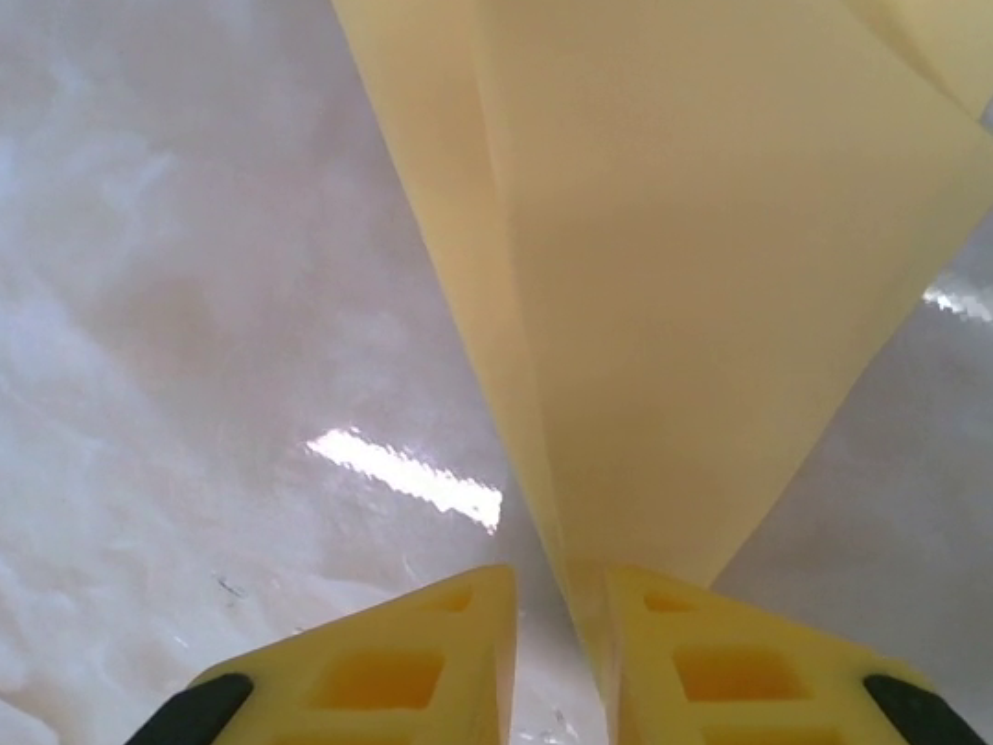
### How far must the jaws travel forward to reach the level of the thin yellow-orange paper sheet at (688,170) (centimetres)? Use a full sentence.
The forward distance from the fingertips along the gripper's axis to the thin yellow-orange paper sheet at (688,170) is 2.5 centimetres.

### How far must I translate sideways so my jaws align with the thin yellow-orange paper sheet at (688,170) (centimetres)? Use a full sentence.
The lateral move that lines the hand up with the thin yellow-orange paper sheet at (688,170) is 1.7 centimetres to the right.

